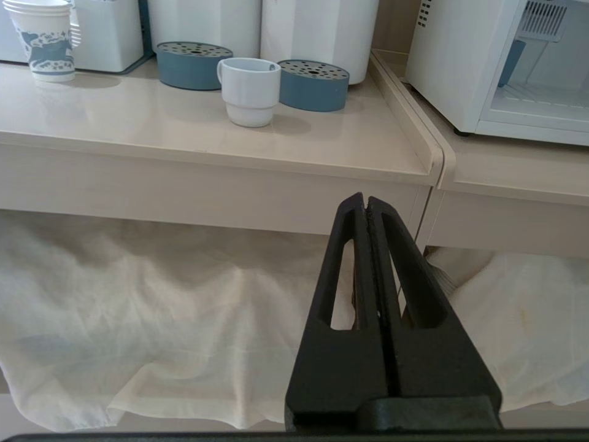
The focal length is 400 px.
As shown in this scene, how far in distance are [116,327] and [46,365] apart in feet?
0.444

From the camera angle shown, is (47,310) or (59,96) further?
(47,310)

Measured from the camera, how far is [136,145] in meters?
0.463

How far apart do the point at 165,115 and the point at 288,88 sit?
0.189 meters

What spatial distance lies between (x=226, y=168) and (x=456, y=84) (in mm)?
378

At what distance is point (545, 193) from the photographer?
47.7 centimetres

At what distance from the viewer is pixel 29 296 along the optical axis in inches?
29.14

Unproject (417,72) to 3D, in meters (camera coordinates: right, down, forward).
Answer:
(0.239, -0.288, 0.761)

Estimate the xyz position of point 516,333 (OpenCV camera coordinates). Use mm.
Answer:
(436, 220, 748)

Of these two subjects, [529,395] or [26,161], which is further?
[529,395]

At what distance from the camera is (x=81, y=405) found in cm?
73.4

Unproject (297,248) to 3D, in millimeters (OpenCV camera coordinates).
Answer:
(8, 52, 777)

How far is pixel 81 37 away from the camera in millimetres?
636

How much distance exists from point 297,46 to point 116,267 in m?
0.493

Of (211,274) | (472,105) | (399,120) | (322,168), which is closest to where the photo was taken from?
(322,168)

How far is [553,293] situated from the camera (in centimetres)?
71.0

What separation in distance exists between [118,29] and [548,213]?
68.3 centimetres

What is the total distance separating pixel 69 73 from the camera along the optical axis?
61.9 centimetres

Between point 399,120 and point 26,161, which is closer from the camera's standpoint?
point 26,161

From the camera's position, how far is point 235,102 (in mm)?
517

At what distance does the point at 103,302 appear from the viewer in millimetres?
736

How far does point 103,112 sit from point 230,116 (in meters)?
0.158

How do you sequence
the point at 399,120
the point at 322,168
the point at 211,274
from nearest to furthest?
the point at 322,168 → the point at 399,120 → the point at 211,274
